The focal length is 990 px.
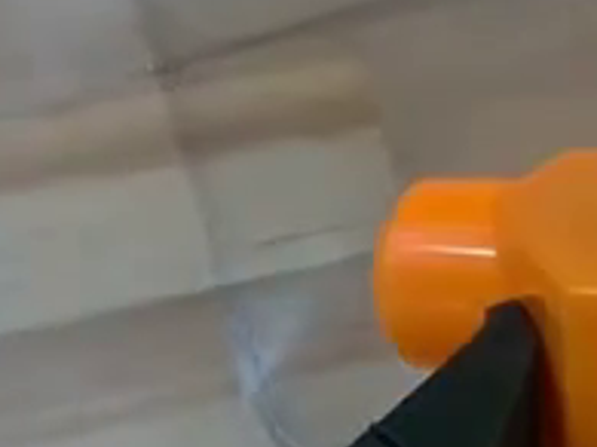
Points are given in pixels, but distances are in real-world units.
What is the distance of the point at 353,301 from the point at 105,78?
2.61 inches

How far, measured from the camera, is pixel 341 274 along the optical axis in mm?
208

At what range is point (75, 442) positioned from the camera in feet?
0.755

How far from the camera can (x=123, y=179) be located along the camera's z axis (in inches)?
8.51

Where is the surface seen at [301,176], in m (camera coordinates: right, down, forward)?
(0.001, -0.010, 0.207)

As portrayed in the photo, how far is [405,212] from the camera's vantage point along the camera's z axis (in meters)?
0.125

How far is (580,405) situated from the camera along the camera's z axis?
88mm

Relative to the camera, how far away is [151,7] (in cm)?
20.8

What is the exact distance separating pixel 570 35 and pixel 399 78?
0.035 m

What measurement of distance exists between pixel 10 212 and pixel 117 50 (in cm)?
4.0

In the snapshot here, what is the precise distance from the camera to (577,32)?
0.187 metres

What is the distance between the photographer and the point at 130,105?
0.699ft

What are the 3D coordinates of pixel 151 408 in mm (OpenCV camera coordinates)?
(-28, 38, 224)

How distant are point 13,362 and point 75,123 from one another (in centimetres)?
5.2

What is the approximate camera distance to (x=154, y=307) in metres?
0.220

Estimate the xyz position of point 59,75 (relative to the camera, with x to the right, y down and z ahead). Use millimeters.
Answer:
(-45, -30, 216)

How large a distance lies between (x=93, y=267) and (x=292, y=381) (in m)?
0.046
